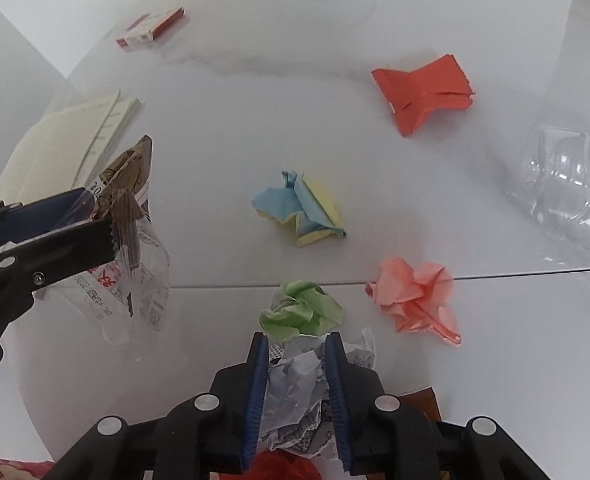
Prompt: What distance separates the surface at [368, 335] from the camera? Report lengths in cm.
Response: 16.3cm

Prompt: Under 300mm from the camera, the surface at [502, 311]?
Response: Yes

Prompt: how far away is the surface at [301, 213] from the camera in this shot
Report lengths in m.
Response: 0.178m

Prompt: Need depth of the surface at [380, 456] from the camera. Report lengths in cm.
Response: 6.0cm

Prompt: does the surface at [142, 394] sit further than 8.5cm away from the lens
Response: Yes

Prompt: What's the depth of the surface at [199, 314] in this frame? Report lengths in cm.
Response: 19.8cm

